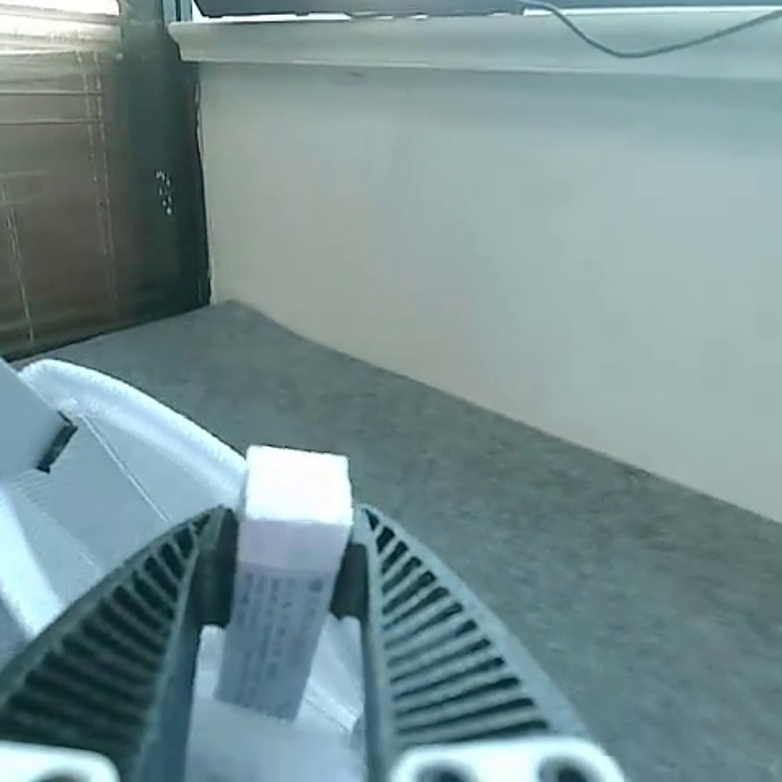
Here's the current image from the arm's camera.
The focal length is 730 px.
Edge to edge, the white eraser spans 1.7 centimetres.
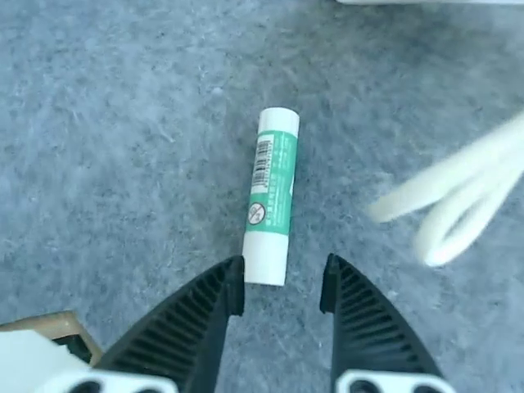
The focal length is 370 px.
Edge to edge, the glue stick spans 1.9 centimetres.
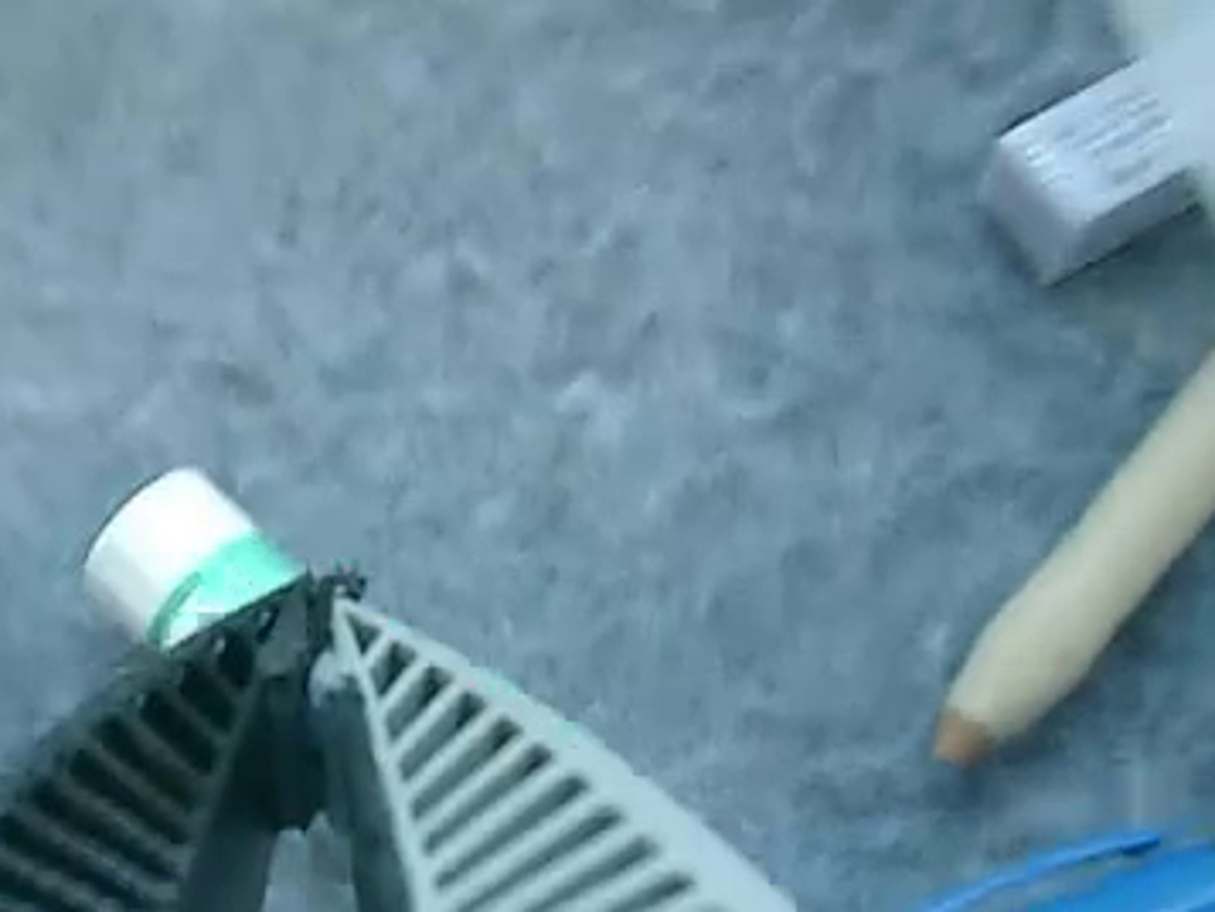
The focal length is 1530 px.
Edge to edge, the small grey eraser spans 2.6 centimetres.
